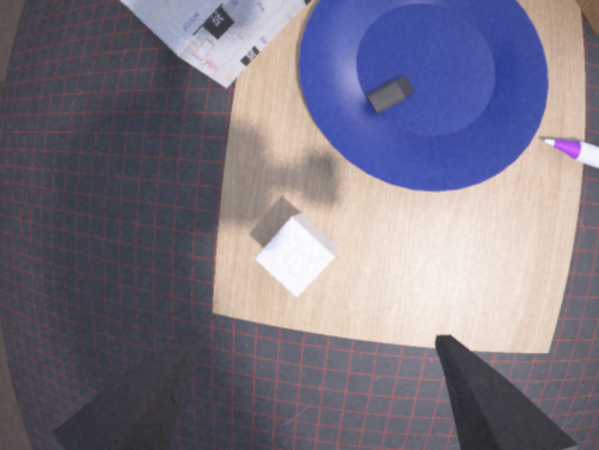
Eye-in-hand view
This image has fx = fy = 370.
> Give me the range from the camera to the plug located at (390, 95). Tell me briefly.
That's 24 cm.
> Tell me the distance between the camera and the block located at (297, 254). Tell me briefly.
Somewhere near 24 cm.
> closer one? the plate located at (446, 65) / the spot at pixel (138, 202)
Tell me briefly.
Pretty sure it's the plate located at (446, 65).
> Camera-to-marker located at (598, 157) range? Tell me briefly.
Maybe 21 cm.
> distance from camera to the spot at pixel (87, 131)? Tell me briefly.
It's about 31 cm away.
> Depth reading at the spot at pixel (495, 336)? Tell me briefly.
I'd estimate 26 cm.
> depth from camera for the spot at pixel (215, 443)
Tell me briefly.
Around 32 cm.
